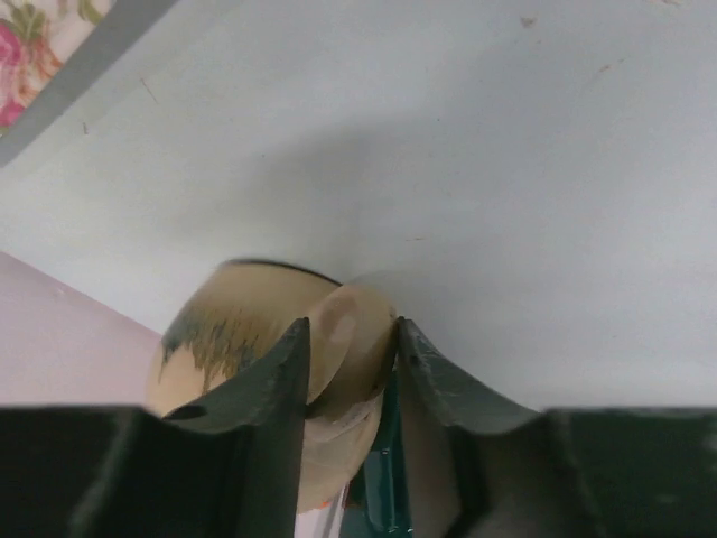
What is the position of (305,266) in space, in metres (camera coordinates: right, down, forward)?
(-0.024, -0.003, 0.186)

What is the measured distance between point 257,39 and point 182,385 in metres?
0.110

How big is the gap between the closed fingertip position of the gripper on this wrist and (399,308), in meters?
0.051

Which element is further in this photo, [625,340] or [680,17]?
[625,340]

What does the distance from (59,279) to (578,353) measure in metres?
0.333

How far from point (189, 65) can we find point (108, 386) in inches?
12.12

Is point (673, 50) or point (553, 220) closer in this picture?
point (673, 50)

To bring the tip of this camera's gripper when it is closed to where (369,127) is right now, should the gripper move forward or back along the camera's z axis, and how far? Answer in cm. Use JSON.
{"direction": "back", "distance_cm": 3.7}

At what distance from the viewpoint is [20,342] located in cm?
29.7

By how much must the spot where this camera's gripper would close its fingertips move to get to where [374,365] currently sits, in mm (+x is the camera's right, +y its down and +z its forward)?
(5, 10, -21)

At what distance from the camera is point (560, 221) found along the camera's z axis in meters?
0.122

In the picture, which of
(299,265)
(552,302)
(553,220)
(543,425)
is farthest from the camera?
(299,265)

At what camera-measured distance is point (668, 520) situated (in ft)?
0.097

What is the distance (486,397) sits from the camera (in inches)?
3.16

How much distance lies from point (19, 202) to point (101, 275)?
7.2 centimetres

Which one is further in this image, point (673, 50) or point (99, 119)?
point (99, 119)

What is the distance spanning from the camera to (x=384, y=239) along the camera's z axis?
153mm

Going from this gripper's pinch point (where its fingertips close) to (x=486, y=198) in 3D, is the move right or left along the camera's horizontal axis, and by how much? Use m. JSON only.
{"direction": "right", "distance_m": 0.037}

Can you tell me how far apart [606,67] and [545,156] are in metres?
0.025

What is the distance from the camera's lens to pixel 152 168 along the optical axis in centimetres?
15.5

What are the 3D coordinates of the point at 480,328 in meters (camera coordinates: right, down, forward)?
(0.052, 0.025, 0.193)

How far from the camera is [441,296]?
177 millimetres

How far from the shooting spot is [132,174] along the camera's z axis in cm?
16.2

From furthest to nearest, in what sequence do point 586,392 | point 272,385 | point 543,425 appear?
point 586,392 → point 272,385 → point 543,425

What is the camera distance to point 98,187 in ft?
0.583

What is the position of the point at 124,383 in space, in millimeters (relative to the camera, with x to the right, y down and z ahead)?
(-189, 89, 346)

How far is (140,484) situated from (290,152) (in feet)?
0.344
